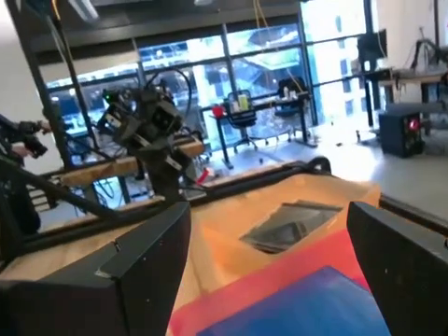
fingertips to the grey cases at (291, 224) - 377 mm.
